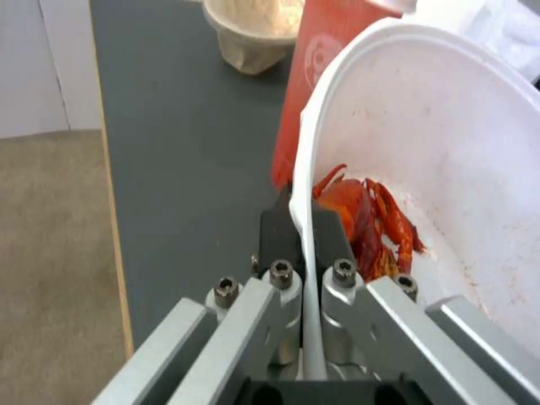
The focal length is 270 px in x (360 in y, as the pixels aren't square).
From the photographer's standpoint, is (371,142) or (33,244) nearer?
(371,142)

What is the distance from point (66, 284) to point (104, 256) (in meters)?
0.126

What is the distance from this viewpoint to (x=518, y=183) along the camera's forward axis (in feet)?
0.576

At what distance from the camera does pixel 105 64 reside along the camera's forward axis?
1.135 ft

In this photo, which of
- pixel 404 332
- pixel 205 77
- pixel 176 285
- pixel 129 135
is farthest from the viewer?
pixel 205 77

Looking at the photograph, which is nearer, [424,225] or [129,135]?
[424,225]

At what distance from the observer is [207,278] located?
0.239 meters

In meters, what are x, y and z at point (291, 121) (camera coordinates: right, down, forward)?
(0.020, -0.057, 0.260)

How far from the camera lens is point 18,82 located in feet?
3.370

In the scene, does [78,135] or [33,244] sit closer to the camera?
[33,244]

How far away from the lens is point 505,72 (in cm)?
16.4

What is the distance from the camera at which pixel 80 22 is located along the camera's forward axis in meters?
1.002

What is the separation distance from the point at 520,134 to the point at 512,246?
0.056 metres

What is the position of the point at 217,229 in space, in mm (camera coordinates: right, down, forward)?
(-52, 21, 267)

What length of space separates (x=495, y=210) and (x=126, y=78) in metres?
0.391

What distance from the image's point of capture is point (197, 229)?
0.856 ft

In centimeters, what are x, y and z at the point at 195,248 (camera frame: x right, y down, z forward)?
(-6.9, 3.2, 25.1)

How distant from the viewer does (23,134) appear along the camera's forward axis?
1135 mm

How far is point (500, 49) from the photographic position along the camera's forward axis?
1.468 ft

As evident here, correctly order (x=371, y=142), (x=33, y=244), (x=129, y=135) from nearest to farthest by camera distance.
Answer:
(x=371, y=142) → (x=129, y=135) → (x=33, y=244)

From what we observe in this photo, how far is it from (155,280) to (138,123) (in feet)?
0.506

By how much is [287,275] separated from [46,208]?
48.41 inches

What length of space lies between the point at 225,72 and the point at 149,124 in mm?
141
